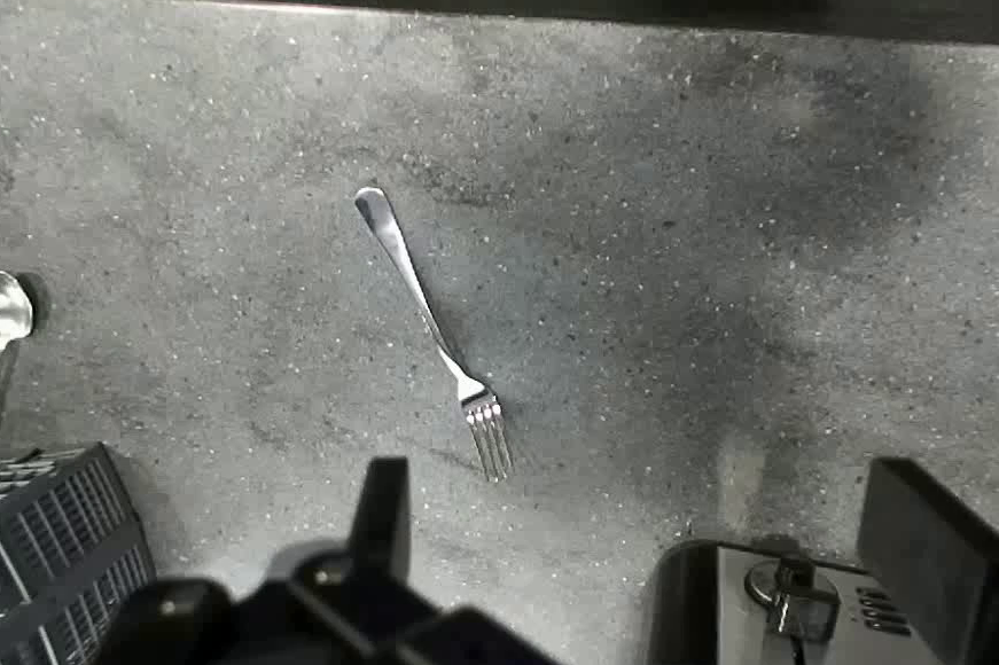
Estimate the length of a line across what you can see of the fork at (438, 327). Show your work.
Physical size ~ 20.3 cm
Edge pixels: (371, 186), (508, 473)
Size in pixels = sqrt((508 - 371)**2 + (473 - 186)**2) = 318 px
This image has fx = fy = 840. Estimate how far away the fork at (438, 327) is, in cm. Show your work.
Distance = focal length * physical size / size in pixels = 840 * 20.3 / 318 = 53.6 cm
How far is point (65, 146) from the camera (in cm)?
51.8
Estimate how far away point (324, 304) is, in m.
0.528
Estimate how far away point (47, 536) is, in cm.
55.4
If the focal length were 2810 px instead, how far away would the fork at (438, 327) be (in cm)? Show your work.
Distance = focal length * physical size / size in pixels = 2810 * 20.3 / 318 = 179.4 cm
